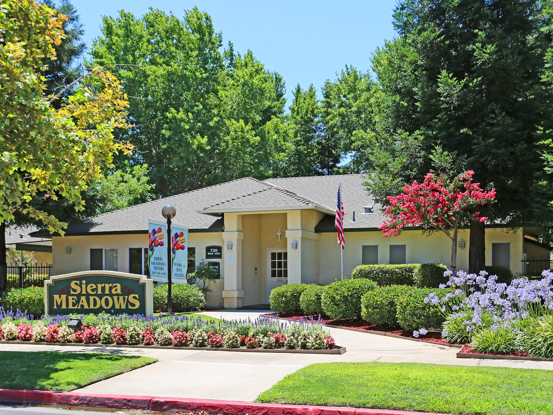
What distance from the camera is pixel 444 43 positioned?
59.2 ft

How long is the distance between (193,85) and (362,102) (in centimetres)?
1286

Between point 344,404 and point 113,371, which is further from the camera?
point 113,371

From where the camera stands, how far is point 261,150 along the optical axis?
41.9 m

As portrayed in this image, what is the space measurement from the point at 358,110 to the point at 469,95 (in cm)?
2480

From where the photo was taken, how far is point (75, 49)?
24603mm

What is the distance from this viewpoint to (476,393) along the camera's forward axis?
7404 millimetres

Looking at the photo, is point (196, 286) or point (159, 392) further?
point (196, 286)

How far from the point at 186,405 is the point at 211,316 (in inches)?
425

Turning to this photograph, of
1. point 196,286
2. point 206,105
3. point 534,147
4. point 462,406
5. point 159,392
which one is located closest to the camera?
point 462,406

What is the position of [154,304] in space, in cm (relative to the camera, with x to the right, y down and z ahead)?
(-421, 334, 1939)

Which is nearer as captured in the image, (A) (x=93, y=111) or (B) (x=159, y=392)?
(B) (x=159, y=392)

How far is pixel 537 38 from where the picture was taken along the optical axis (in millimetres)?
18085

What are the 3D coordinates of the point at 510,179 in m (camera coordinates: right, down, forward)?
(7.44, -0.89, 17.84)

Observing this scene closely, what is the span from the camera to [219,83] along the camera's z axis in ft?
147

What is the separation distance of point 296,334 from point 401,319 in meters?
3.05

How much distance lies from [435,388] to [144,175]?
3716 cm

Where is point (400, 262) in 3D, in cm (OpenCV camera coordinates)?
(474, 210, 2140)

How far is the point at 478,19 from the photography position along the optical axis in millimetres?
18040

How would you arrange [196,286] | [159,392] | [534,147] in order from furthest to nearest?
[196,286] → [534,147] → [159,392]

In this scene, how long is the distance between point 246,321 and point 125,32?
119 ft

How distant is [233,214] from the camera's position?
71.0ft

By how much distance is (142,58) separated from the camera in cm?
4364
